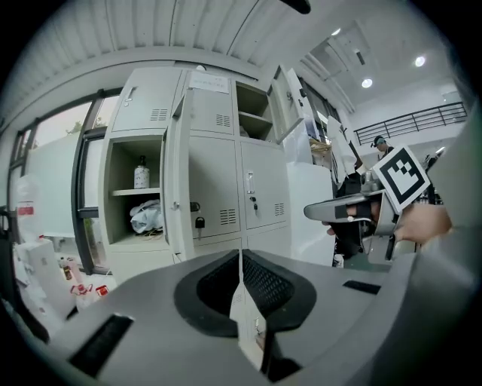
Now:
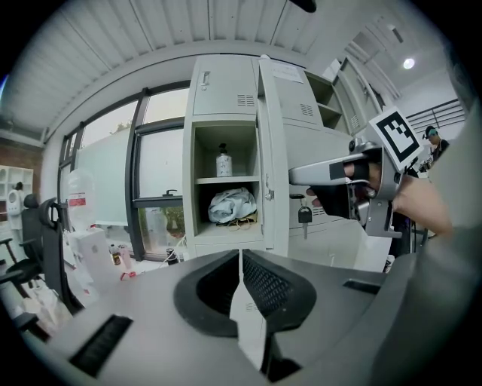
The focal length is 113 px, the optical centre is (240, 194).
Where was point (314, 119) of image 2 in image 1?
[230, 129]
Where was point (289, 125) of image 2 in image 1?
[197, 137]
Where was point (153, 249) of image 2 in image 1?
[102, 262]
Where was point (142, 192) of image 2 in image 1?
[87, 201]
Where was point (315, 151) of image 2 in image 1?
[224, 161]
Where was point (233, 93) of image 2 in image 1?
[150, 107]
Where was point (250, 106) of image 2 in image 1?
[161, 120]
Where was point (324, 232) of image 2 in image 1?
[238, 241]
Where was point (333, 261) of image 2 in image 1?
hidden
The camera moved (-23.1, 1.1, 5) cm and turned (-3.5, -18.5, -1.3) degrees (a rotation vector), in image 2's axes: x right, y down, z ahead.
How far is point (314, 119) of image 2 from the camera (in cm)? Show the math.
Same point in image 1: (230, 129)
Lens distortion: too large to triangulate
Estimated depth: about 42.4 cm
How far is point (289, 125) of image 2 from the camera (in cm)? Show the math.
Same point in image 1: (197, 137)
Lens distortion: too large to triangulate
Estimated depth: about 40.9 cm
